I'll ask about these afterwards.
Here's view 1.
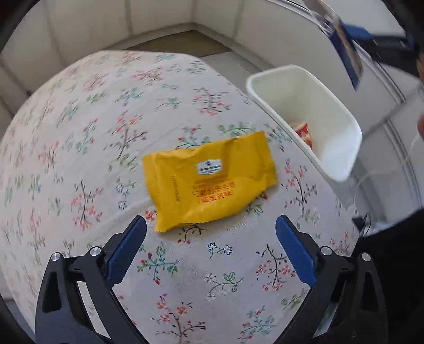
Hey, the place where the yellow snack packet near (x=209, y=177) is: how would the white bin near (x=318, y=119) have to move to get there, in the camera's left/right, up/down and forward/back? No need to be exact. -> left: 0.27 m, then down: 0.14 m, then back: 0.18 m
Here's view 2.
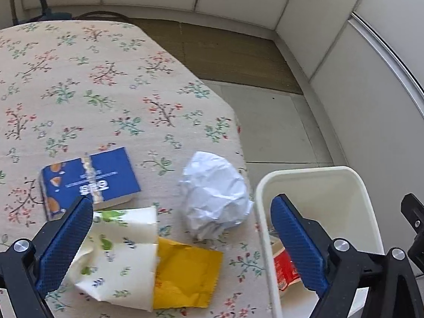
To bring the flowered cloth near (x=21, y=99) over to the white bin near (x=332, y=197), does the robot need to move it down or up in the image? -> down
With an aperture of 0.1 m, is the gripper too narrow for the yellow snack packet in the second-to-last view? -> no
